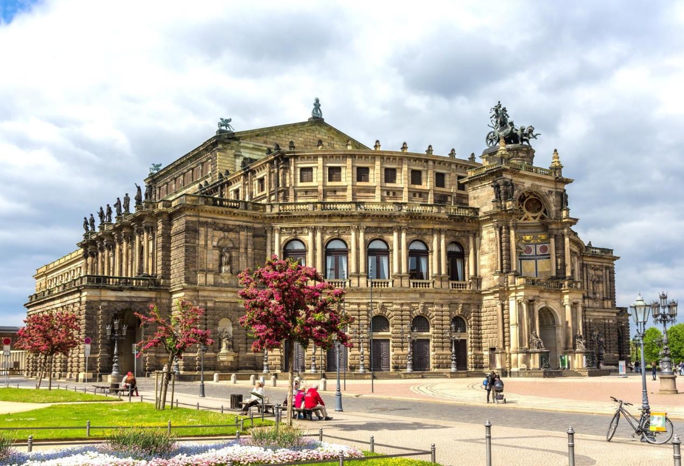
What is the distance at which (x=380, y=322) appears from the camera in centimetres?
6612

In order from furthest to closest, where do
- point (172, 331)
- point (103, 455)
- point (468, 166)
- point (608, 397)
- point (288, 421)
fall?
point (468, 166) → point (608, 397) → point (172, 331) → point (288, 421) → point (103, 455)

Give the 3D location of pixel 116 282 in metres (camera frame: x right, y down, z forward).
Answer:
(-19.35, 4.22, 65.44)

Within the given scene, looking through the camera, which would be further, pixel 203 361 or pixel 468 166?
pixel 468 166

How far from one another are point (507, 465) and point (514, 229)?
5285cm

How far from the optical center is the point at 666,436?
21.6 meters

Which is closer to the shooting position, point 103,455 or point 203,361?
point 103,455

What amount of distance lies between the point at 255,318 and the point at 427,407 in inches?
496

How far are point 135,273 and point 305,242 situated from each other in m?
16.9

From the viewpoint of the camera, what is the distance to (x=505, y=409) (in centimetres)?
3409

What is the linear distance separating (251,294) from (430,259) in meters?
44.6

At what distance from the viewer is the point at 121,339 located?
2665 inches

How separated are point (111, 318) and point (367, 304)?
853 inches

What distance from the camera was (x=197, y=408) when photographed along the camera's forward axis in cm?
3125

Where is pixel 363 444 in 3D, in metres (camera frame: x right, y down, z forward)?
(0.58, 5.79, 20.92)

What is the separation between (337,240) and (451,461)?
49.7 meters

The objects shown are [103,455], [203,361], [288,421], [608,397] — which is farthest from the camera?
[203,361]

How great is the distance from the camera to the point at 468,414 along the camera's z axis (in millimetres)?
31188

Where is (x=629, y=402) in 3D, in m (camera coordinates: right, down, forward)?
(13.44, 7.91, 35.69)

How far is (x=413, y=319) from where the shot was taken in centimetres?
6662

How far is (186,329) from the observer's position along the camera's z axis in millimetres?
33156

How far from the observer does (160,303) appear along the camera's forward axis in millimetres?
65500

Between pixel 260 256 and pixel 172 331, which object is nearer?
pixel 172 331
